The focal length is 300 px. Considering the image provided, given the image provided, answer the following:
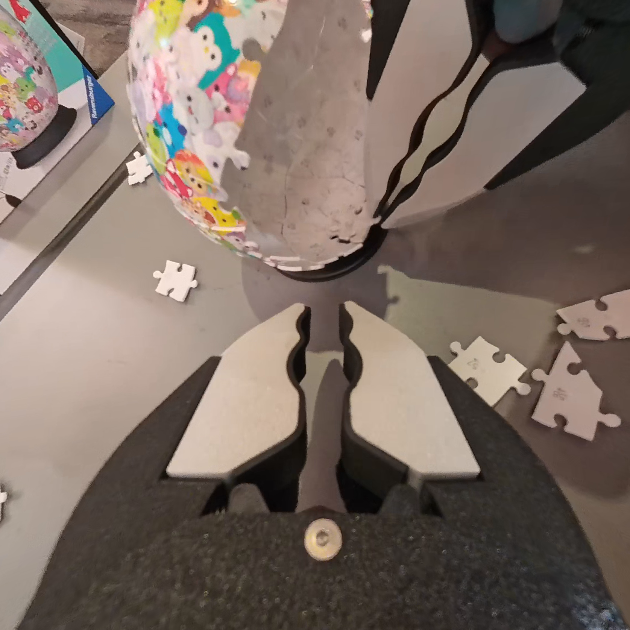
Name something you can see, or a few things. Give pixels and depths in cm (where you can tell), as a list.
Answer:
- partly built puzzle ball (209, 97): 9.8 cm
- black ring stand (330, 272)
- puzzle box (26, 104): 31.0 cm
- grey table (65, 358): 23.1 cm

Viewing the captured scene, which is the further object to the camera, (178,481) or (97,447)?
(97,447)

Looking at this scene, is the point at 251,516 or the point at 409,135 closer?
the point at 251,516

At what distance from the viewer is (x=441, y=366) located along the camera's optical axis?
0.289 feet

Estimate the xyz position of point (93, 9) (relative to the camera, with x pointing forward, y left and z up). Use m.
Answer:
(2.460, 1.639, 2.266)

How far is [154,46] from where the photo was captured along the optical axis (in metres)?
0.101

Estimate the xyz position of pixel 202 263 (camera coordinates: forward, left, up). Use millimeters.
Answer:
(231, 82, 37)

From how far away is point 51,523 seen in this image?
181 mm

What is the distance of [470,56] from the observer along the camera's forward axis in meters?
0.104

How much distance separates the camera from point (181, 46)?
9.6cm

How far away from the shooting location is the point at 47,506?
18.6 centimetres

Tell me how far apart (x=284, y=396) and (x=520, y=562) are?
0.057 metres

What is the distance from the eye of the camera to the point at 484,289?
16.4 centimetres

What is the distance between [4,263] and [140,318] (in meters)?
0.184

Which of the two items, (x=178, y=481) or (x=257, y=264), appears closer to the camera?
(x=178, y=481)

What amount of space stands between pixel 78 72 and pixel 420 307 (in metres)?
0.414

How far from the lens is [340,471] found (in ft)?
0.487

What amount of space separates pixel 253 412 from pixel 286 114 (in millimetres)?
95
